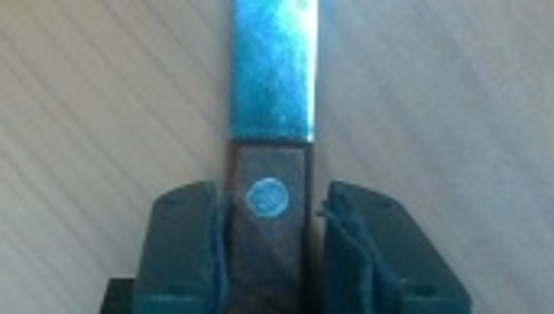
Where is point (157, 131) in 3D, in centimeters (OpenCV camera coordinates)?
(-2.0, -0.4, 11.5)

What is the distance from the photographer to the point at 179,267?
0.255ft

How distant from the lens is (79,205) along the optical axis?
0.111m

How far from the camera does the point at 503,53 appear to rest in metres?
0.121

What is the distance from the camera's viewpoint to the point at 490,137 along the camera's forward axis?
0.117 metres

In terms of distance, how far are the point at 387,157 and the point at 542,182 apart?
0.025m

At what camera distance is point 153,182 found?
113 mm

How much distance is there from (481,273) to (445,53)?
0.119ft

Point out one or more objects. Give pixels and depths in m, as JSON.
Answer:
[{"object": "knife", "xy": [270, 131], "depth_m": 0.098}]

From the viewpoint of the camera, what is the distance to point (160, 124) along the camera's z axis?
0.377ft

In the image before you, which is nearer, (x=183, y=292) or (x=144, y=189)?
(x=183, y=292)

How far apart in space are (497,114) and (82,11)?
0.231 ft

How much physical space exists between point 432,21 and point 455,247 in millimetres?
38

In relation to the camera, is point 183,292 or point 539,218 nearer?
point 183,292

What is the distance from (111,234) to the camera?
110 millimetres

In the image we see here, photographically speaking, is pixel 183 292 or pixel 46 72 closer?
pixel 183 292

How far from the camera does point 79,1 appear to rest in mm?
119

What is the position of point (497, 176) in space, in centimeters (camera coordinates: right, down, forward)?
(3.5, 0.3, 11.6)
